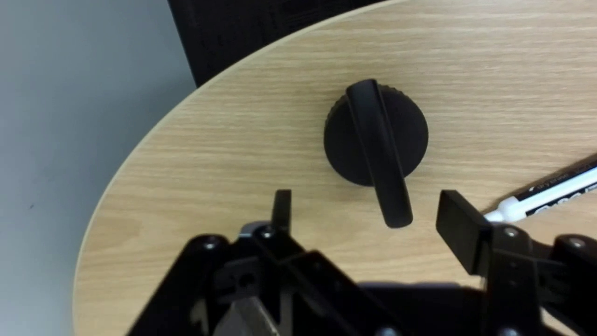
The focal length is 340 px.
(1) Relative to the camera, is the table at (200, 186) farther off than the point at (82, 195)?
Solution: no
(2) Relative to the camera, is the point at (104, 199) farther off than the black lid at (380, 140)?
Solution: yes
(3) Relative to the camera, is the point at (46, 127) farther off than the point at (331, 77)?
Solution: yes
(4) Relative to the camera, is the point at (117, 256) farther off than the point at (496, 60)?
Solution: yes
